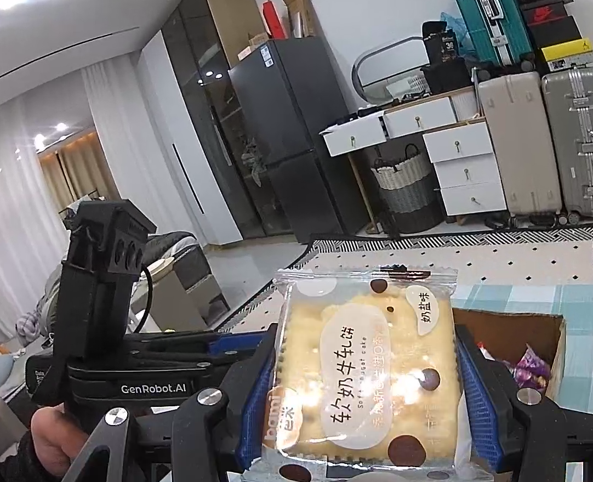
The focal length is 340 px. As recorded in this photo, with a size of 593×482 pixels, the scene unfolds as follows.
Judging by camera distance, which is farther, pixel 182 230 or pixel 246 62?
pixel 182 230

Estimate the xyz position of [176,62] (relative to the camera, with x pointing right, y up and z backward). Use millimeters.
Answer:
(-1237, 1683, -2765)

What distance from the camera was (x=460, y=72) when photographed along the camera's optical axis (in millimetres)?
1387

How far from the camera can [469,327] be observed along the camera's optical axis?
1.127ft

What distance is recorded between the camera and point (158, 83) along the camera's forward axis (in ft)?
10.07

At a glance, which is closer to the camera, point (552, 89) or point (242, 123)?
point (552, 89)

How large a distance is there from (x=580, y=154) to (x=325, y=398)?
1.64 m

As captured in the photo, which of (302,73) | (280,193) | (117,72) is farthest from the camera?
(117,72)

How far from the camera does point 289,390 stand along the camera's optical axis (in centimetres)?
8.7

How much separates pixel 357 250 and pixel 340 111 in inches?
40.76

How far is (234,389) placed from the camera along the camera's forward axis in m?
0.08

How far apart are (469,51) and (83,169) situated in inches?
192.93

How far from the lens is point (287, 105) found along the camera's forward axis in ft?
6.91

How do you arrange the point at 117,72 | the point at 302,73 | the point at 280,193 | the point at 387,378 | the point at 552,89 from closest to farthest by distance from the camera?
the point at 387,378
the point at 552,89
the point at 302,73
the point at 280,193
the point at 117,72

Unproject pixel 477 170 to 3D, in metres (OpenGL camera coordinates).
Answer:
(0.911, 0.372, -1.519)

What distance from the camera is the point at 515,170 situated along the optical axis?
53.52 inches

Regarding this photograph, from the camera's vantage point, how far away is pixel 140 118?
3308 mm

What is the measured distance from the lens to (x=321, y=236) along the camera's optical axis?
251.8 cm

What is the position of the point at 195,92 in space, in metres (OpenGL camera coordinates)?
(-0.977, 1.340, -2.787)

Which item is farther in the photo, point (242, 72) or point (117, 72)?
point (117, 72)

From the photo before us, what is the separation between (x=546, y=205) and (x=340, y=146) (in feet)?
4.04

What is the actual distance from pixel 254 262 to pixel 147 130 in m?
2.03

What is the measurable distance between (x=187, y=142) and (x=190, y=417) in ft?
11.34
